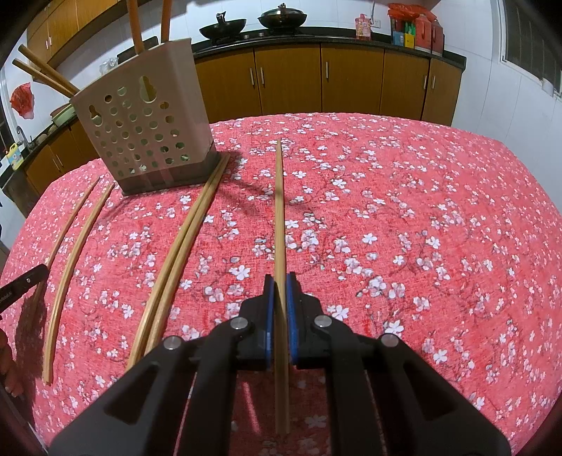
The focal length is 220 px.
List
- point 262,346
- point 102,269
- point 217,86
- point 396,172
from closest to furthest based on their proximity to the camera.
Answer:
1. point 262,346
2. point 102,269
3. point 396,172
4. point 217,86

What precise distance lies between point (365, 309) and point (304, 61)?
131.3 centimetres

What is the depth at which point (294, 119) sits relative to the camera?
0.945ft

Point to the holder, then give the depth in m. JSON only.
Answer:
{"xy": [144, 137], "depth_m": 0.160}

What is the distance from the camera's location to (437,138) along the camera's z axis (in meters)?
0.254

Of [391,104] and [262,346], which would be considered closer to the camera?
[262,346]

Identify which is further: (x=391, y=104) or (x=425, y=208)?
(x=391, y=104)

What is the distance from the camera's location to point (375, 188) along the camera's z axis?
0.181 metres

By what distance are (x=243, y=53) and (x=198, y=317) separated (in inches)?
51.01

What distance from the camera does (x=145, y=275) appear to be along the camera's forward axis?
140 millimetres

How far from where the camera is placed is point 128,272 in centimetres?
14.2

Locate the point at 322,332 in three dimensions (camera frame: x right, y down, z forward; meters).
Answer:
(0.016, 0.039, 0.074)

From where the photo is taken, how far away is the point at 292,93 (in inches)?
43.75

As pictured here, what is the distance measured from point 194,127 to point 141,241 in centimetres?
11.1

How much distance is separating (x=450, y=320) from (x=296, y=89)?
4.386 ft

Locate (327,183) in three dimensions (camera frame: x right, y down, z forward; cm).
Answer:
(4.3, -4.1, 19.0)

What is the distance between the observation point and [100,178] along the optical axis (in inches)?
10.21

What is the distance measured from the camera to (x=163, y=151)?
0.581 feet
